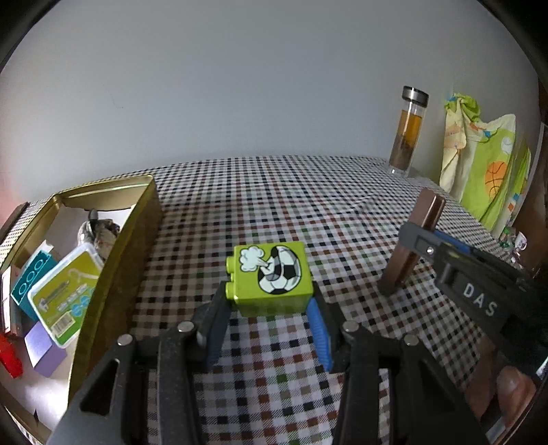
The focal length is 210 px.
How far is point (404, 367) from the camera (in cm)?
4.9
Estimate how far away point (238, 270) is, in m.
0.101
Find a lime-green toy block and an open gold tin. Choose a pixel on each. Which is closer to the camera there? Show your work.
Lime-green toy block: at (272, 277), depth ≈ 10.0 cm
Open gold tin: at (113, 253), depth ≈ 12.1 cm
Comparison: 10.0 < 12.1
Closer: lime-green toy block
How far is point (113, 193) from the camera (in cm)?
21.6
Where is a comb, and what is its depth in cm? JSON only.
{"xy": [399, 265], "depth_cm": 14.7}
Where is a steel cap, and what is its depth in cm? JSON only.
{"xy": [415, 96], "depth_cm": 28.4}
